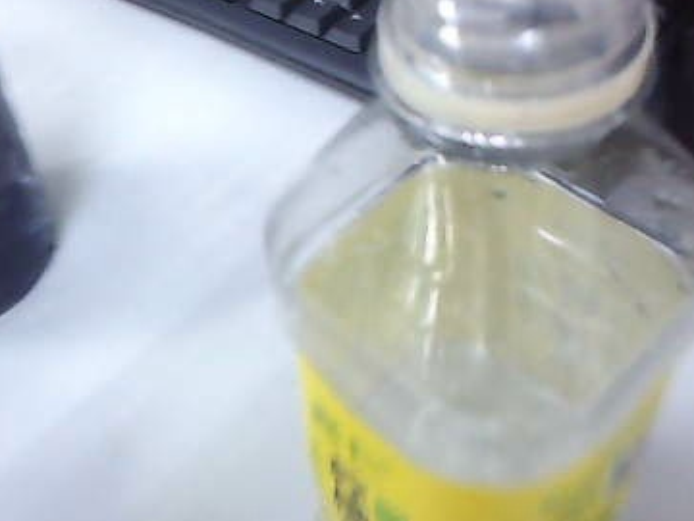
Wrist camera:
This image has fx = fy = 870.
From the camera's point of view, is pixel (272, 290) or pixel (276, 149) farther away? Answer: It's pixel (276, 149).
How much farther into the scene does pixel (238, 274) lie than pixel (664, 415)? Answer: The gap is 1.6 inches.
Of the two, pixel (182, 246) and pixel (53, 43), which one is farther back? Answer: I think pixel (53, 43).
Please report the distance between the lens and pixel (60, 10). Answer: 15.5 inches from the camera.
